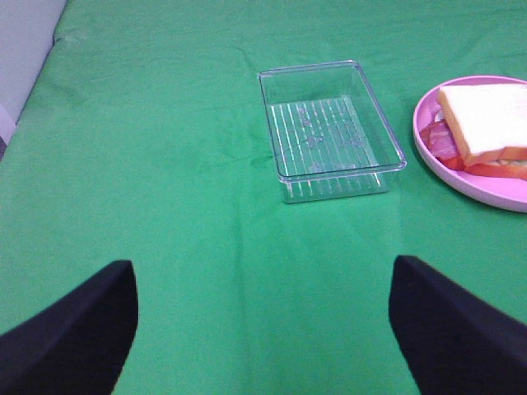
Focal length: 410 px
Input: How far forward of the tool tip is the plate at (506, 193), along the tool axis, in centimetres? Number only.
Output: 30.0
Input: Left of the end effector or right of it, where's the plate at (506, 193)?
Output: right
